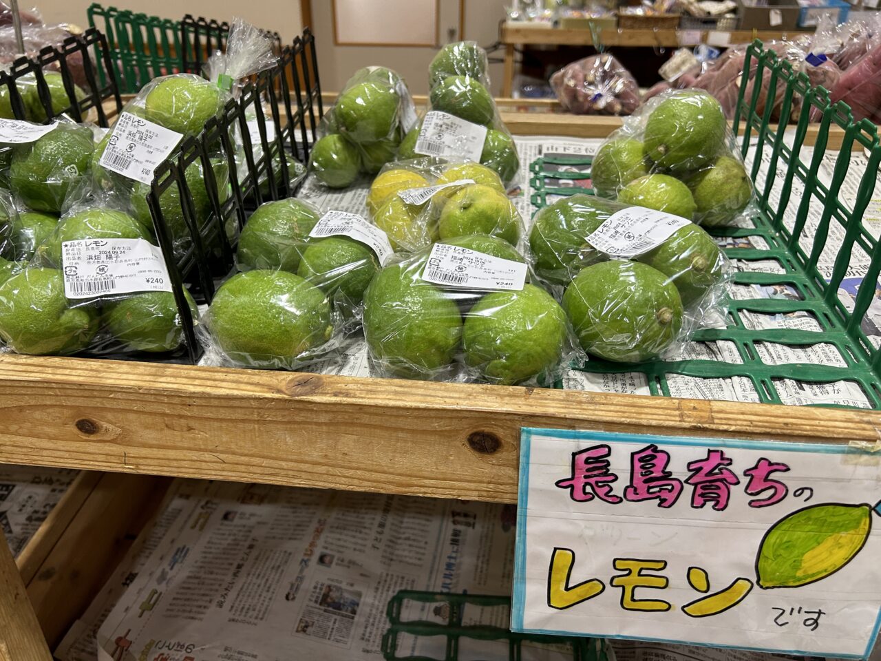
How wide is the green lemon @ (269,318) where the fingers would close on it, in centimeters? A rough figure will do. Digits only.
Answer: 6
